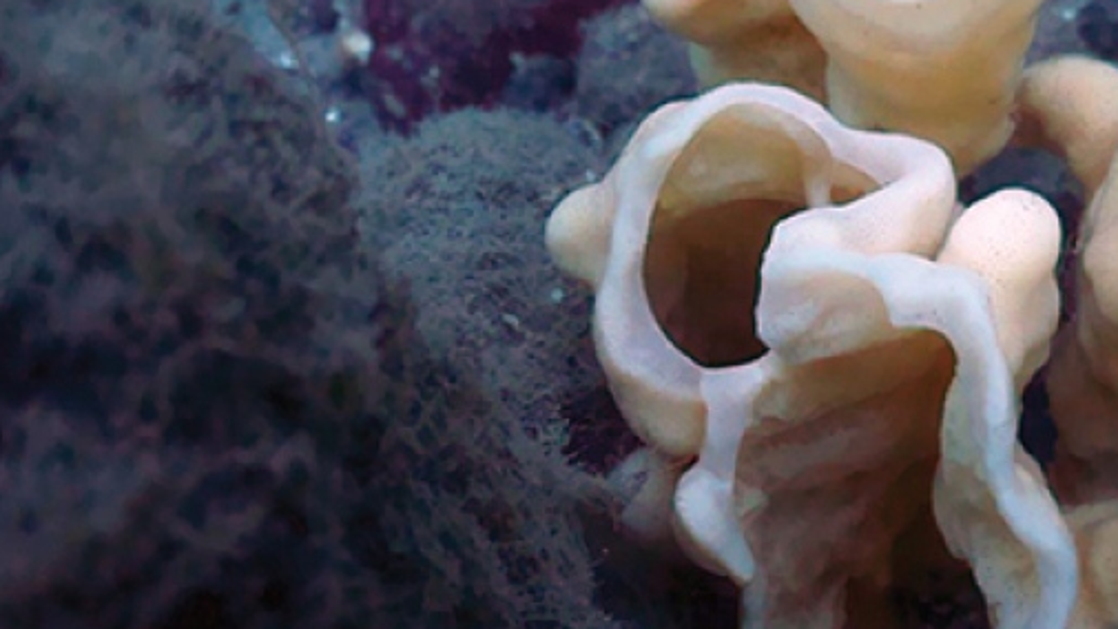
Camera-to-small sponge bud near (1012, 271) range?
499 mm
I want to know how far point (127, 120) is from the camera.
441 mm
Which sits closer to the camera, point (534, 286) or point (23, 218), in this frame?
point (23, 218)
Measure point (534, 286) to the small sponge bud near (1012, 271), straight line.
231 mm
